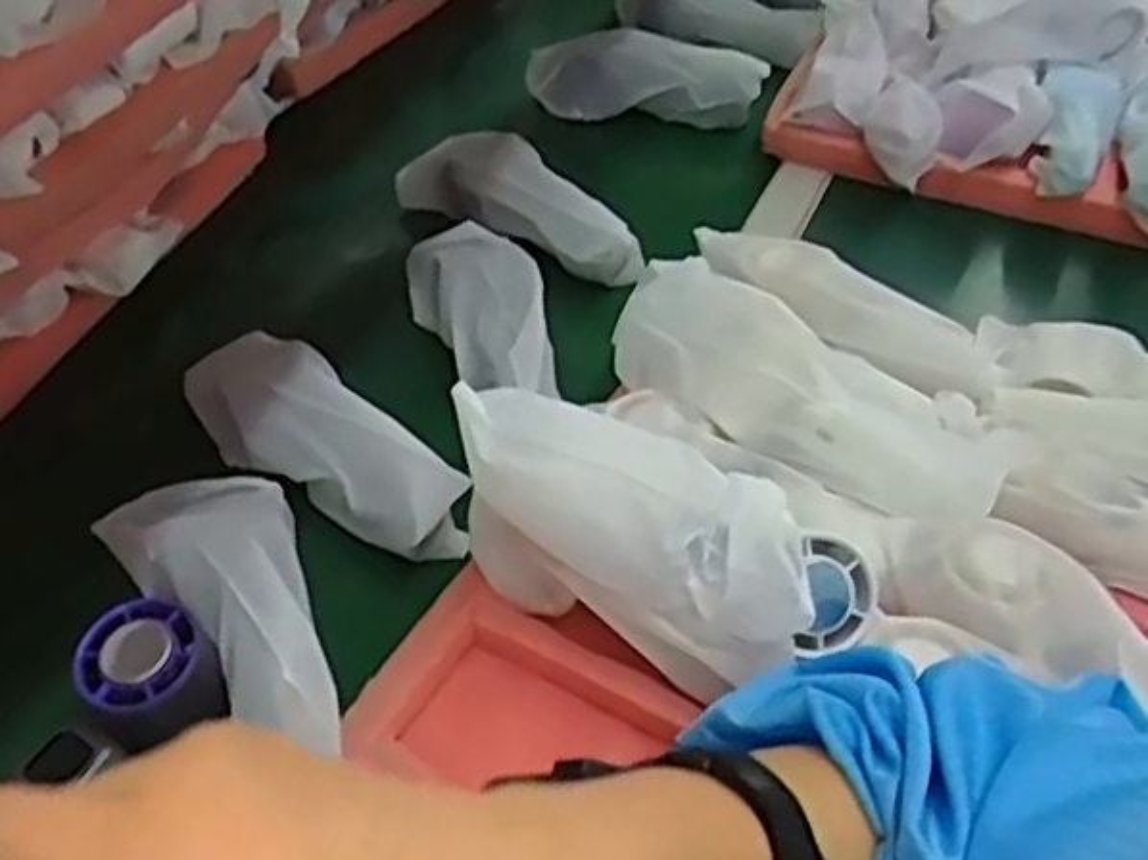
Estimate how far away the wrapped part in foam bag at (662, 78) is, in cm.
88.3
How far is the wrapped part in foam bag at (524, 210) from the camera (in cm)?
75.7
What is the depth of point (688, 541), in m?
0.43
